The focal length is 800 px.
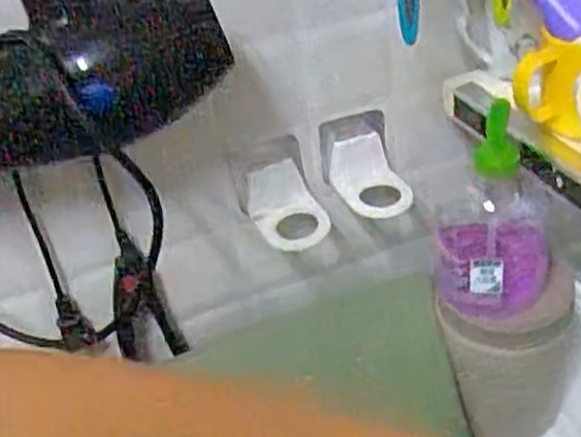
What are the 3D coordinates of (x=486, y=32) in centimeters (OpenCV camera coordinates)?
(15.2, -14.4, 60.5)

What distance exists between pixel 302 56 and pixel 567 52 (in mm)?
191

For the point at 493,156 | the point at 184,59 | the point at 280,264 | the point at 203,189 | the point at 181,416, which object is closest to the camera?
the point at 181,416

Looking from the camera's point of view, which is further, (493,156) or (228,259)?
(228,259)

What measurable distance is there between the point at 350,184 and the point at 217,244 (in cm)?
11.9

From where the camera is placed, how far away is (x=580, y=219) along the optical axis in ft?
2.56

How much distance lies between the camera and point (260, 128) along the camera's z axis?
0.61 metres

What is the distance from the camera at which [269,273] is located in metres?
0.68

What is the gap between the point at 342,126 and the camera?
63.4 cm

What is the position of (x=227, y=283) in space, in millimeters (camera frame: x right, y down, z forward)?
(-53, 55, 678)

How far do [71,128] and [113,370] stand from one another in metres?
0.21

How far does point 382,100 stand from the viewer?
24.80 inches

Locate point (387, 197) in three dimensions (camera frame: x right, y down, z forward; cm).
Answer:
(7.7, -1.6, 62.6)

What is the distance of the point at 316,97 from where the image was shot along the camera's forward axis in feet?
2.02

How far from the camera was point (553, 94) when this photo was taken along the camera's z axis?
1.713ft

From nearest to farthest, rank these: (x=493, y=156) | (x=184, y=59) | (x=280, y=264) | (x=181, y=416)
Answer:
(x=181, y=416)
(x=184, y=59)
(x=493, y=156)
(x=280, y=264)

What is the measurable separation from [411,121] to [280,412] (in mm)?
376

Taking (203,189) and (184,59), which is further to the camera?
(203,189)

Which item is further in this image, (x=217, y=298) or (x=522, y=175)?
(x=217, y=298)

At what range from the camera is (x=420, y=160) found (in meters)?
0.67

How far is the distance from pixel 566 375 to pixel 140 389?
1.551 feet

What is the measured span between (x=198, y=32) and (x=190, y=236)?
0.20 m

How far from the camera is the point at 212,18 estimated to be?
47.6cm
